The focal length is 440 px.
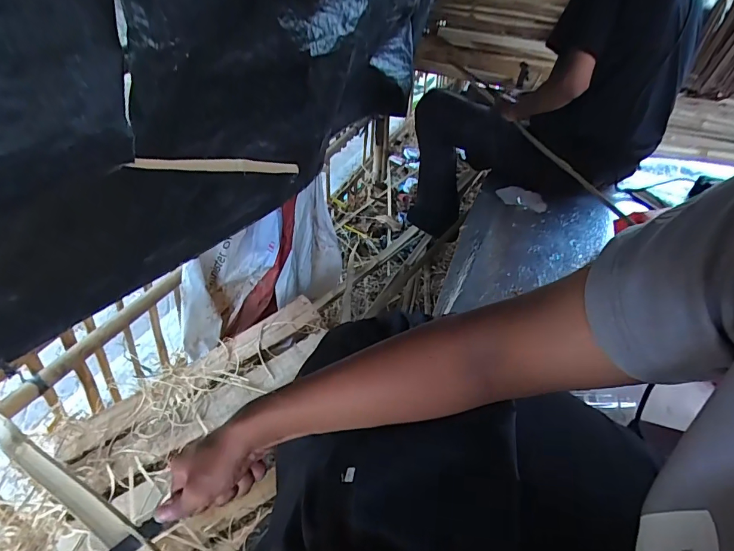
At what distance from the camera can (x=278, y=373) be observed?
0.937 meters

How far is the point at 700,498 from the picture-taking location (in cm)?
22.7

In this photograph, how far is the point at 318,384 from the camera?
0.418 m

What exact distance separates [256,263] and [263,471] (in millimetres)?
787

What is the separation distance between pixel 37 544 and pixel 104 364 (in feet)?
1.223

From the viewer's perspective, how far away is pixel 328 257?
4.527ft

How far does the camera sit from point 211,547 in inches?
30.01

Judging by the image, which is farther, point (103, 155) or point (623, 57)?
point (623, 57)

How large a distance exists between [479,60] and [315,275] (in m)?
1.014

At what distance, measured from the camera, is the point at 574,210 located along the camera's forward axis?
3.487 feet

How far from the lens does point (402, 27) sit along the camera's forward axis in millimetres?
1354

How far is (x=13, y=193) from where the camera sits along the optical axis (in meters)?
0.513

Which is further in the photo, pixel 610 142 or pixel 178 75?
pixel 610 142

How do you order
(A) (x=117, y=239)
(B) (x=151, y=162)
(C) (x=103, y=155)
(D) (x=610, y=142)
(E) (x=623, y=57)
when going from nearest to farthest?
(C) (x=103, y=155)
(B) (x=151, y=162)
(A) (x=117, y=239)
(E) (x=623, y=57)
(D) (x=610, y=142)

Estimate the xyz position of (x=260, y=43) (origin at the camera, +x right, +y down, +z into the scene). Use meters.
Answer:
(-0.186, -0.403, 0.758)

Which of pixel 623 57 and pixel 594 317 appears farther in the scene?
pixel 623 57

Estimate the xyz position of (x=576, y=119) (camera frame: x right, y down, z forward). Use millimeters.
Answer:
(485, -361, 1013)

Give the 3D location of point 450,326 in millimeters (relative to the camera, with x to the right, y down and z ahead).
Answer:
(77, 47, 403)

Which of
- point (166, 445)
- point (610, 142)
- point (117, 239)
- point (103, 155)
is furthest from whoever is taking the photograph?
point (610, 142)

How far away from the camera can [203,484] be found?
1.332 ft

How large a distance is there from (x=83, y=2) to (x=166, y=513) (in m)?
0.565

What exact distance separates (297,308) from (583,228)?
69.1 centimetres

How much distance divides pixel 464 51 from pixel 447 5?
21.3 cm
